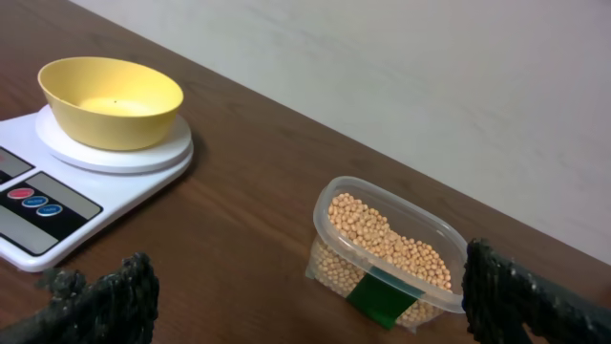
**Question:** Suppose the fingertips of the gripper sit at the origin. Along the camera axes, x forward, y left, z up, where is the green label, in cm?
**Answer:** (17.1, -7.0, -7.9)

